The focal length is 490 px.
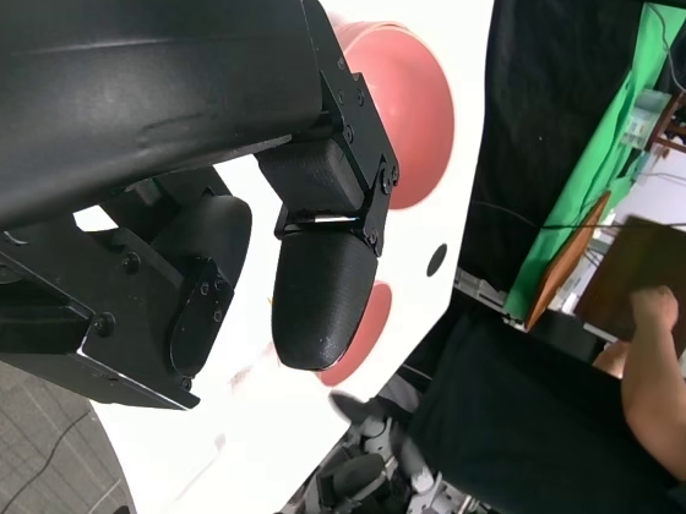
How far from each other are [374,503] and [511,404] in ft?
1.936

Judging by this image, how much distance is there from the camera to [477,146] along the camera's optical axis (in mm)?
671

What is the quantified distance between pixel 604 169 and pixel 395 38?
85.1 centimetres

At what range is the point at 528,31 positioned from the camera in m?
0.844

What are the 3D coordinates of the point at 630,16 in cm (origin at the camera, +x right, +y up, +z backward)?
(44.4, 37.3, -74.6)

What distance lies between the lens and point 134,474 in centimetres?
38.9

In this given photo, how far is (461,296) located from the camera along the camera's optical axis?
131.6 cm

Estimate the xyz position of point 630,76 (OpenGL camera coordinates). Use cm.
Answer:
(47.6, 30.0, -80.2)

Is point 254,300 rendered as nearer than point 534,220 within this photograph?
Yes

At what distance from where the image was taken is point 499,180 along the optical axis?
1.048m

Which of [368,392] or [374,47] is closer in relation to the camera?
[374,47]

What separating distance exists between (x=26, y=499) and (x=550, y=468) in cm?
126.2

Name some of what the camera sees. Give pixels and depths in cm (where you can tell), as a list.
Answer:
- person (618, 379)
- bowl (370, 333): 52.7 cm

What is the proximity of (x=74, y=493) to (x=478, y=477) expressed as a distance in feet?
3.783

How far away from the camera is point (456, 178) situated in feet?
2.175

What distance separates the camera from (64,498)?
4.398 feet

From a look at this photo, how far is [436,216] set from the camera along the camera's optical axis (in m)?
0.673
